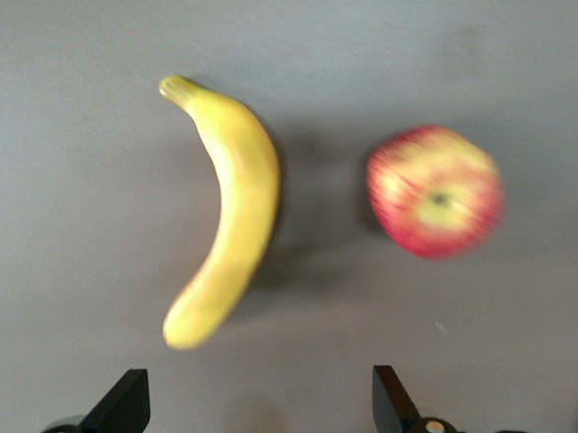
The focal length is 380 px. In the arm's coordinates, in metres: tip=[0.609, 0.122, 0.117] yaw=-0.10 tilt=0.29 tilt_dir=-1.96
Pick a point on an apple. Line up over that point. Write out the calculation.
Apple: pixel (435, 186)
Spot straight below the gripper: (286, 258)
Offset right in the image ≈ 0.083 m
Offset up in the image ≈ 0.068 m
Image right, in the arm's axes = (cos(yaw), sin(yaw)) = (cos(-0.10), sin(-0.10)) = (0.995, -0.100)
Image up, in the arm's axes = (-sin(yaw), cos(yaw)) = (0.100, 0.995)
Move = offset right × image right + offset up × image up = 0.083 × (0.995, -0.100) + 0.068 × (0.100, 0.995) = (0.089, 0.059) m
New position = tip + move = (0.609, 0.122) + (0.089, 0.059) = (0.698, 0.181) m
Distance to move = √(0.089² + 0.059²) = 0.107 m
Lined up before moving (within 0.02 m)? 0.107 ≥ 0.02, so no
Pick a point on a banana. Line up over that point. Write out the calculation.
Banana: pixel (235, 139)
Spot straight below the gripper: (286, 258)
Offset right in the image ≈ -0.028 m
Offset up in the image ≈ 0.088 m
Image right, in the arm's axes = (cos(yaw), sin(yaw)) = (cos(-0.10), sin(-0.10)) = (0.995, -0.100)
Image up, in the arm's axes = (-sin(yaw), cos(yaw)) = (0.100, 0.995)
Move = offset right × image right + offset up × image up = -0.028 × (0.995, -0.100) + 0.088 × (0.100, 0.995) = (-0.019, 0.090) m
New position = tip + move = (0.609, 0.122) + (-0.019, 0.090) = (0.590, 0.212) m
Distance to move = √((-0.019)² + 0.090²) = 0.092 m
Lined up before moving (within 0.02 m)? 0.092 ≥ 0.02, so no
